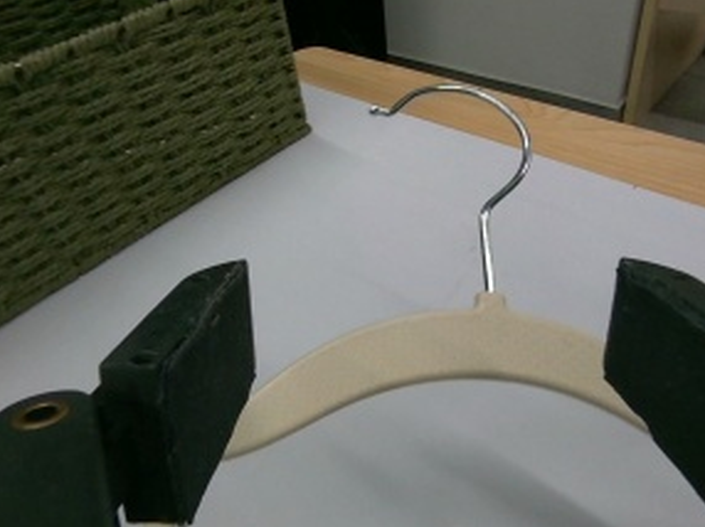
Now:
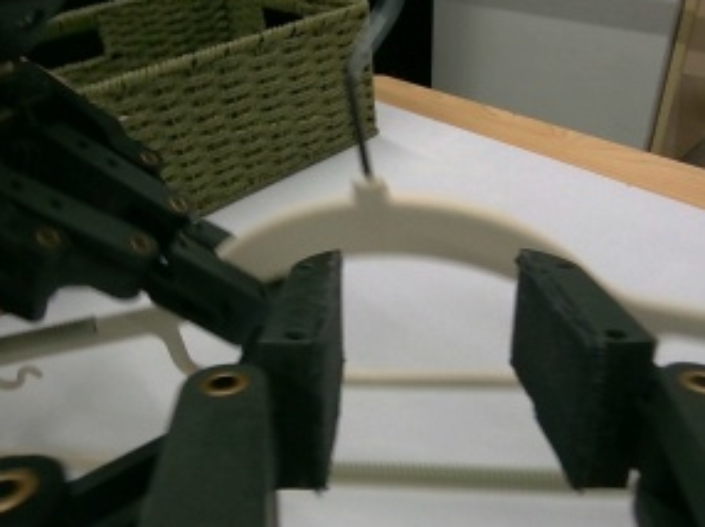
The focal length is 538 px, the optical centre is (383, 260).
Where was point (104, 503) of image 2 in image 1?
on the gripper
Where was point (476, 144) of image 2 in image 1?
[435, 137]
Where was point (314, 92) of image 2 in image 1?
[214, 92]
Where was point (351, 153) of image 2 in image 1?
[277, 162]
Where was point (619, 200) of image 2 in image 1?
[625, 211]
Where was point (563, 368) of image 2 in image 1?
on the gripper
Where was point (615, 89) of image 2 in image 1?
[585, 32]
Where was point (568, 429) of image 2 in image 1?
on the gripper
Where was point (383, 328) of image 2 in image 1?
[317, 451]
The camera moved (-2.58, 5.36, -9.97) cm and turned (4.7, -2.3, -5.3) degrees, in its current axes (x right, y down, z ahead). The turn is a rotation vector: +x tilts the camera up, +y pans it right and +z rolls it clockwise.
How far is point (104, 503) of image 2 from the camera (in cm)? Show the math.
Same point in image 1: it moves with the camera, so can't triangulate
Depth ≈ 6.5 cm
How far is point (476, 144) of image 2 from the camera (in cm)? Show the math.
Same point in image 1: (435, 137)
Lens distortion: small
With the camera's turn undone = (435, 137) rotated by (-4.7, 2.3, 5.3) degrees = (465, 188)
Disparity in y = 188 - 144 = 44 px
Pixels from centre = 188 - 260 = -72 px
Depth = (focal length · move down - pixels from centre · move ahead) / disparity = (538 · 5.36 - (-72) · (-9.97)) / 44 = (2883.68 - 717.84) / 44 = 2165.84 / 44 = 49.2 cm
